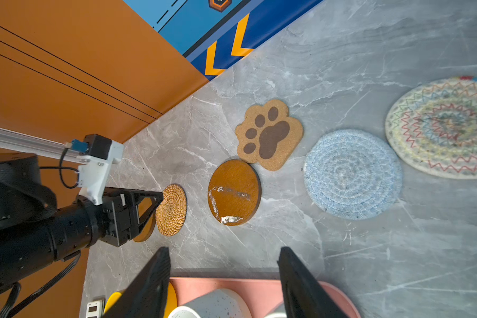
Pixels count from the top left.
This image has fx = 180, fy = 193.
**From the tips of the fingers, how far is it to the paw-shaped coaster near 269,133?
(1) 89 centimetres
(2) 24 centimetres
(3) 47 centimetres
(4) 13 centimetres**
(2) 24 centimetres

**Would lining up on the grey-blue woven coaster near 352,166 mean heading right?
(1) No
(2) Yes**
(2) Yes

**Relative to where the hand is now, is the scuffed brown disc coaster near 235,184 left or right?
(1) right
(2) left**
(1) right

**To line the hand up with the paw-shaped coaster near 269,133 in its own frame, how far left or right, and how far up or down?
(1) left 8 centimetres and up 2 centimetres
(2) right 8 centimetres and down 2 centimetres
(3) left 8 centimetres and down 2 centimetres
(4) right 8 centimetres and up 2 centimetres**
(2) right 8 centimetres and down 2 centimetres

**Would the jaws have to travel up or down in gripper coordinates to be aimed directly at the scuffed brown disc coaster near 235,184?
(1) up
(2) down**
(2) down

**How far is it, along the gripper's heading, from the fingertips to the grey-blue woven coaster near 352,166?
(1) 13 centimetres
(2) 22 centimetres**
(1) 13 centimetres

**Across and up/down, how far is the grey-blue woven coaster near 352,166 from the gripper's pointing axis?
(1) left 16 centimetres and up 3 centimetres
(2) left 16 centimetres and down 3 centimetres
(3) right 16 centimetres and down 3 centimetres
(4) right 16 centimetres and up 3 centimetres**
(3) right 16 centimetres and down 3 centimetres

